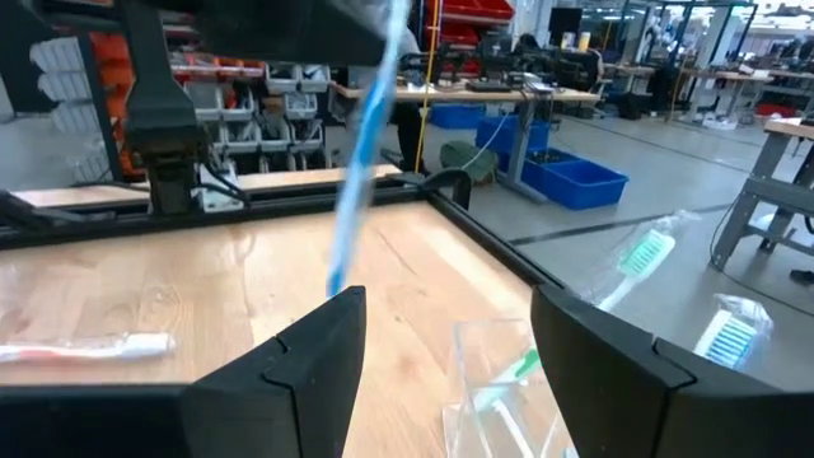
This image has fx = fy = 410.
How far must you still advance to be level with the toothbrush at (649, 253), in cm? 10.2 centimetres
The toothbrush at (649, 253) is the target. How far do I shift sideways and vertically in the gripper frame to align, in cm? right by 11.6 centimetres, down by 3.1 centimetres
